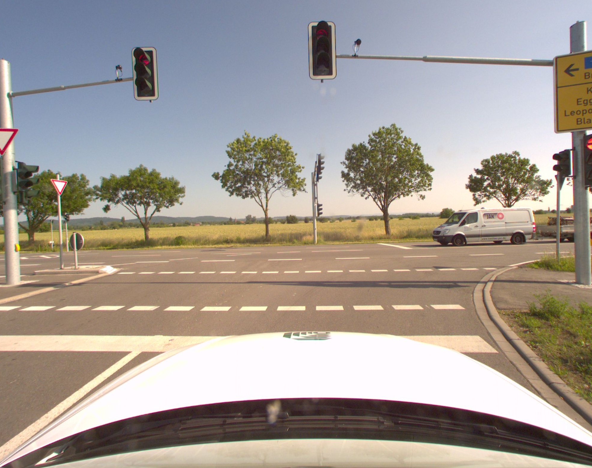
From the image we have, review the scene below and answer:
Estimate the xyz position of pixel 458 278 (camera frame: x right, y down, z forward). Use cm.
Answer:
(422, 114, 745)

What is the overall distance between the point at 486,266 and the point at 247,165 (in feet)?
90.4

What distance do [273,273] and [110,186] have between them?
3074 cm

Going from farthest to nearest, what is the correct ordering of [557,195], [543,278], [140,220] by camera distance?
[140,220] → [557,195] → [543,278]

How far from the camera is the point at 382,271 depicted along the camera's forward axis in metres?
8.84

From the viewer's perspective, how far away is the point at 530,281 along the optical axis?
6.94 metres

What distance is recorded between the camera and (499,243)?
1805 cm

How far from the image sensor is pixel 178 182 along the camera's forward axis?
122 feet

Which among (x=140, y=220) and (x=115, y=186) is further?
(x=140, y=220)

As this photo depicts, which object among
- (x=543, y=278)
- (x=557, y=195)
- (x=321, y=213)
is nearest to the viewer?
(x=543, y=278)

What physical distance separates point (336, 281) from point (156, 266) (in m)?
7.56

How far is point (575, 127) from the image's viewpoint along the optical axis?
6.42 m

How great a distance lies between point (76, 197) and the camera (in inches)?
1398

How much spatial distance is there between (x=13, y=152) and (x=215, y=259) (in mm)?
7716

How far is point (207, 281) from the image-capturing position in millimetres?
8034

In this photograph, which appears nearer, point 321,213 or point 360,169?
point 321,213

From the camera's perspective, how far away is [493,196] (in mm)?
35946

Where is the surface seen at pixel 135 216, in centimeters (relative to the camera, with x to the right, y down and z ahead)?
(-1860, -205, 3408)

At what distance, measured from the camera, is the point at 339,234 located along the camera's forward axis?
3630cm

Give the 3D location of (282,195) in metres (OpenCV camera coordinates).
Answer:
(-1.51, -4.25, 32.39)

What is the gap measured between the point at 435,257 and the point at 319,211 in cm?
1397

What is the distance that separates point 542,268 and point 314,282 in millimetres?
7127

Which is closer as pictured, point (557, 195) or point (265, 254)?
point (557, 195)
